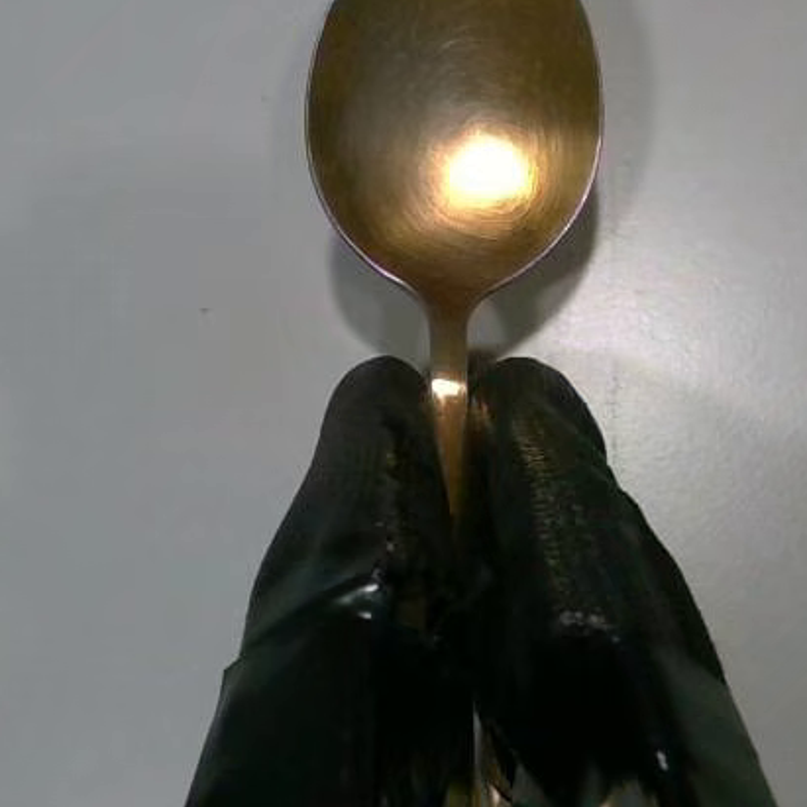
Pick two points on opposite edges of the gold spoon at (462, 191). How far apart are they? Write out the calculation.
True span ≈ 3.9 cm
Edges: (305, 127), (563, 233)
Span in the image = √((563 − 305)² + (233 − 127)²) = 279 px
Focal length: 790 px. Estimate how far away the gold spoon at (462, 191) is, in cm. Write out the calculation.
Depth = focal length × true span / span in the image = 790 × 3.9 / 279 = 11.0 cm
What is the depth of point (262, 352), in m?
0.121
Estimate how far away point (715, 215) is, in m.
0.112
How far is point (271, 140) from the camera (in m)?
0.132
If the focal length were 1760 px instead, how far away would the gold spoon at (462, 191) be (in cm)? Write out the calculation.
Depth = focal length × true span / span in the image = 1760 × 3.9 / 279 = 24.6 cm
